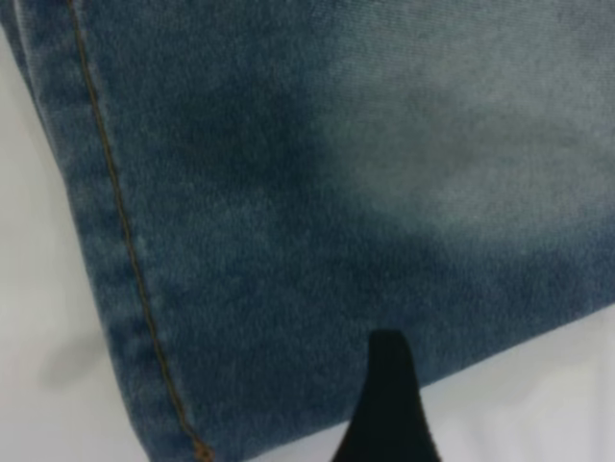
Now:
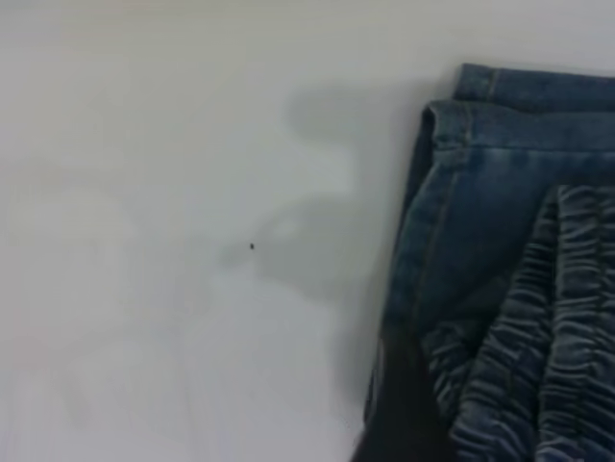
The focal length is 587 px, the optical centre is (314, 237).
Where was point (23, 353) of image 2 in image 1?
out of view
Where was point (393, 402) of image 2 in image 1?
on the gripper
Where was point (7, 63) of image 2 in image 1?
out of view
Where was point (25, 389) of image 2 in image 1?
out of view
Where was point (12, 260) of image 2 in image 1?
out of view
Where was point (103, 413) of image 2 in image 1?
out of view
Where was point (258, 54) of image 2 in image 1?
out of view
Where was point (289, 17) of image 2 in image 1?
out of view
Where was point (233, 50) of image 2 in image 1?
out of view
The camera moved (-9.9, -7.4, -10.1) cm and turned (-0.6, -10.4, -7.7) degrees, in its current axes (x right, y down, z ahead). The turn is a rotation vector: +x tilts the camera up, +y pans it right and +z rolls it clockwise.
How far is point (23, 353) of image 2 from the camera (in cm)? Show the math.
In image 1: out of view, so can't triangulate
Estimated depth ≈ 41.6 cm
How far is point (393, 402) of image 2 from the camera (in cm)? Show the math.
In image 1: it moves with the camera, so can't triangulate
Estimated depth ≈ 9.7 cm
